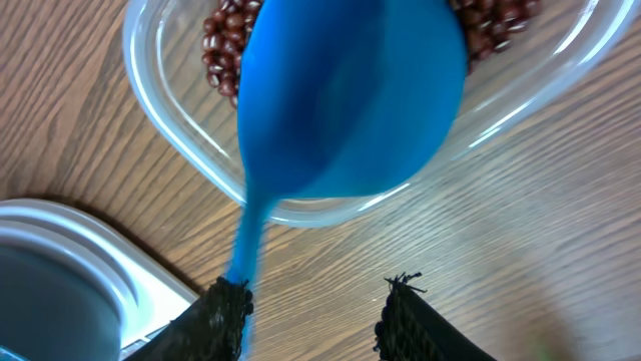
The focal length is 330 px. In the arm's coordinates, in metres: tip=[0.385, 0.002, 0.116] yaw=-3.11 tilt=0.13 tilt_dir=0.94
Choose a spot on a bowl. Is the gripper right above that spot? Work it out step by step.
Bowl: pixel (203, 118)
Going straight down, the gripper lands at: (328, 197)
Gap right in the image ≈ -0.083 m
Gap up in the image ≈ 0.008 m
Image right, in the arm's axes = (cos(yaw), sin(yaw)) = (cos(-3.11), sin(-3.11)) = (-1.000, -0.032)
Image up, in the arm's axes = (-sin(yaw), cos(yaw)) = (0.032, -1.000)
Move = gap right * image right + gap up * image up = -0.083 * (-1.000, -0.032) + 0.008 * (0.032, -1.000) = (0.083, -0.005) m
New position = tip + move = (0.385, 0.002) + (0.083, -0.005) = (0.468, -0.003) m
Distance to move = sqrt(0.083^2 + (-0.005)^2) = 0.083 m
Lined up (within 0.02 m)? 0.083 >= 0.02, so no
